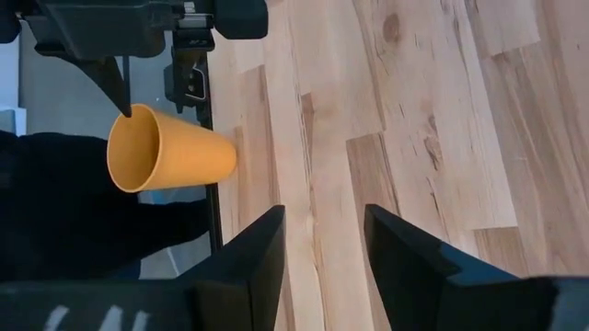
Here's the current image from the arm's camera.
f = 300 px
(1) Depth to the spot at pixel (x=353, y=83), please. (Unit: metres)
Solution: 0.318 m.
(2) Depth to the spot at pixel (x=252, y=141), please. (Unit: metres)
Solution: 0.376 m.
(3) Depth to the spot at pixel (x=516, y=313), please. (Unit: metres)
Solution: 0.041 m.
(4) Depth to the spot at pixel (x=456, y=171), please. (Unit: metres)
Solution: 0.265 m.
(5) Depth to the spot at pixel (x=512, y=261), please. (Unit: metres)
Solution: 0.241 m.
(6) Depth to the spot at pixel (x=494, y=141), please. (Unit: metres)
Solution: 0.253 m.
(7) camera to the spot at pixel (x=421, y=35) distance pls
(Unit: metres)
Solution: 0.288 m.
